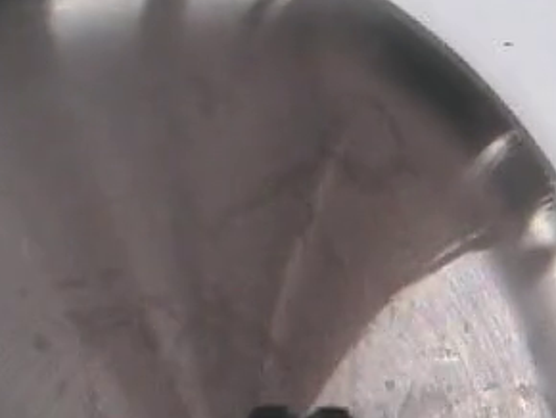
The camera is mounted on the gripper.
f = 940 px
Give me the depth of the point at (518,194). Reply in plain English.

The point at (518,194) is at a depth of 272 mm.

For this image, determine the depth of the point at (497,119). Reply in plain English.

The estimated depth of the point at (497,119) from the camera is 274 mm.

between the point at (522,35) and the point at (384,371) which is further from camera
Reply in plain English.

Measured from the camera, the farther of the point at (522,35) and the point at (384,371) is the point at (522,35).

